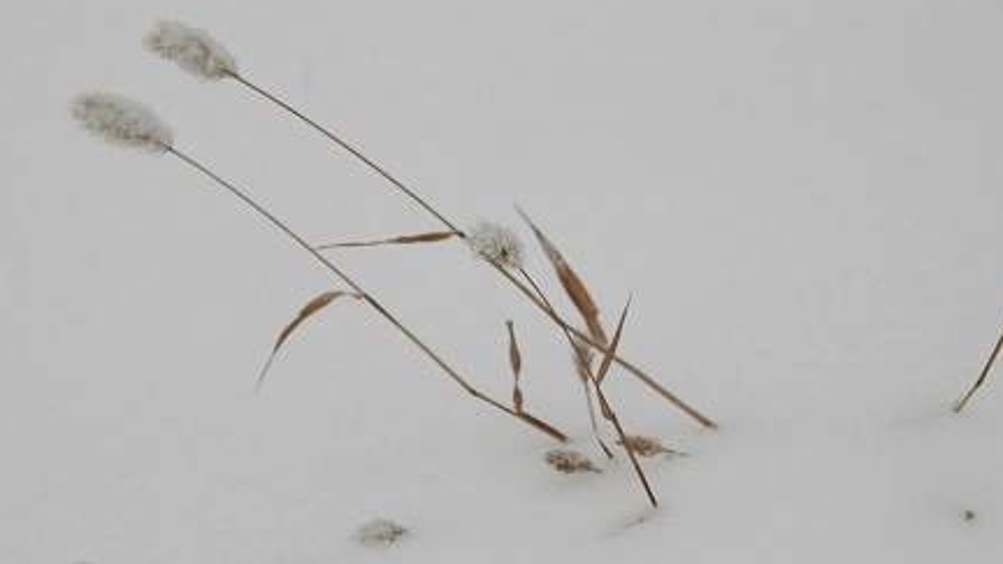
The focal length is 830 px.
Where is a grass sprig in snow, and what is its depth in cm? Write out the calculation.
Pixel: (224, 63)
Opposite edges: (159, 22), (711, 425)
Size in the image = √((711 − 159)² + (425 − 22)²) = 683 px
True size ≈ 28.4 cm
Distance from the camera = focal length × true size / size in the image = 830 × 28.4 / 683 = 34.5 cm
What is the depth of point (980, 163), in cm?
50.2
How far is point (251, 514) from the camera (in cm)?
40.2
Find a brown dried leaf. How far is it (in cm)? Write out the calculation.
Pixel: (400, 240)
Opposite edges: (319, 249), (460, 233)
Size in the image = √((460 − 319)² + (249 − 233)²) = 142 px
True size ≈ 6.1 cm
Distance from the camera = focal length × true size / size in the image = 830 × 6.1 / 142 = 35.7 cm
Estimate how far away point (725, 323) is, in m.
0.449
